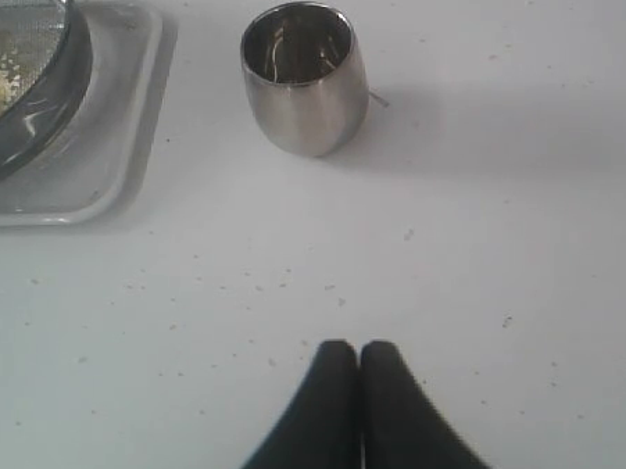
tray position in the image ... (110, 132)
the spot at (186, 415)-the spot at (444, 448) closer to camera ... the spot at (444, 448)
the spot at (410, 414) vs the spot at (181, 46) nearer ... the spot at (410, 414)
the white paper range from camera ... no white paper visible
